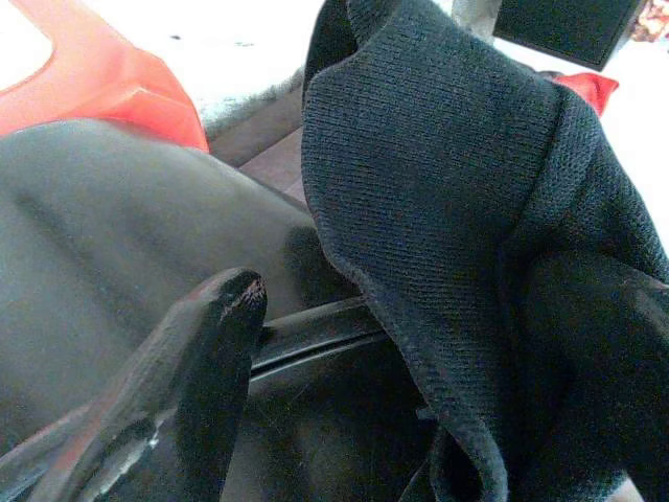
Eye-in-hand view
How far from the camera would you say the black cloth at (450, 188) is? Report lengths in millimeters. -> 99 mm from the camera.
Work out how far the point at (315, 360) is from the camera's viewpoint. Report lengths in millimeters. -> It's 96 mm away.
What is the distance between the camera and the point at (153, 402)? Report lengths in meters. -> The point at (153, 402) sits about 0.057 m away.
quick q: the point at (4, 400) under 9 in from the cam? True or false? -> true
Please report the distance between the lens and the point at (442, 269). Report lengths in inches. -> I'd estimate 3.8 in.
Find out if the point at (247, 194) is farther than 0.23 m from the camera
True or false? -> false
